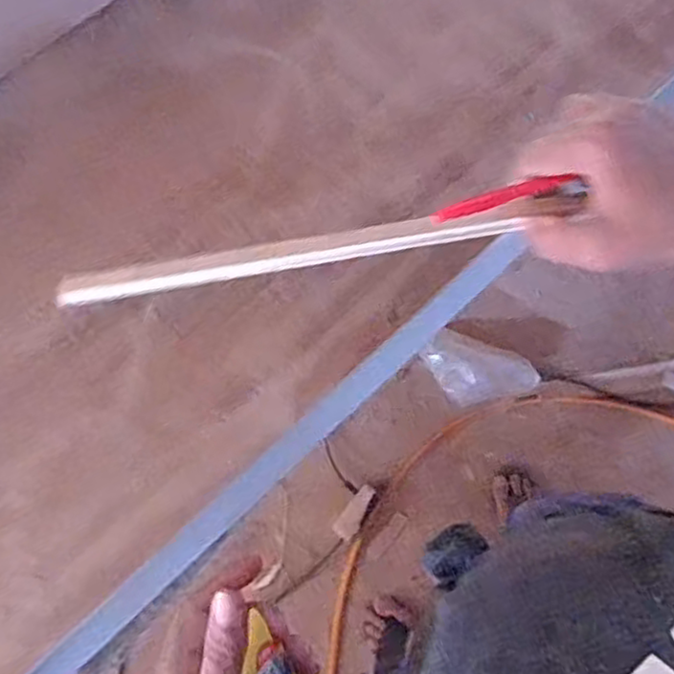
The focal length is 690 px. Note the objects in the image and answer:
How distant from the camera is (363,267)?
0.470 meters

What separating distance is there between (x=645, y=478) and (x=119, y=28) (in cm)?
128.6

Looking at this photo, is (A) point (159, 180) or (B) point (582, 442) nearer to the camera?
(A) point (159, 180)

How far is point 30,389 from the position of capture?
46.1 centimetres

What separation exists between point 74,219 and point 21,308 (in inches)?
2.74

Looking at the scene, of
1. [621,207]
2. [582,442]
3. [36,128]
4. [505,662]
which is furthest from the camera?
[582,442]

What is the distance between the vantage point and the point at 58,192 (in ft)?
1.604

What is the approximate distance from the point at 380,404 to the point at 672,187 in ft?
3.726

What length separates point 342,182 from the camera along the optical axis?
0.490 meters

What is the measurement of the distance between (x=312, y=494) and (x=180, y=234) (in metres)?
0.996

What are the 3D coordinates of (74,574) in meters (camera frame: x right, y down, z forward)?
(-0.157, 0.142, 0.436)

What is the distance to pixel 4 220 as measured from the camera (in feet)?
1.596

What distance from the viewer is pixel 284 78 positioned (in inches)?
19.91

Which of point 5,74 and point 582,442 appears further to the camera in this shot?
point 582,442

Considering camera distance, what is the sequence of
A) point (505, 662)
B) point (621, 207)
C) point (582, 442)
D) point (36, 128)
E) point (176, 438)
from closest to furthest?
1. point (505, 662)
2. point (621, 207)
3. point (176, 438)
4. point (36, 128)
5. point (582, 442)

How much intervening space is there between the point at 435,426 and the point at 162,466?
3.467 feet

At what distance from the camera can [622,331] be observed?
1485 millimetres

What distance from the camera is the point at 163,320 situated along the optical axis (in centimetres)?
47.0

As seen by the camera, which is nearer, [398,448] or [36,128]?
[36,128]

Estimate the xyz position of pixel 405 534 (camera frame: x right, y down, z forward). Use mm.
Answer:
(139, 392, 1425)

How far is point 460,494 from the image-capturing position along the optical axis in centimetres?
141.1

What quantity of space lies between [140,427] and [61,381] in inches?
2.40

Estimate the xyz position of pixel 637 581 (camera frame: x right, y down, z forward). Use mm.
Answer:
(137, 111, 323)
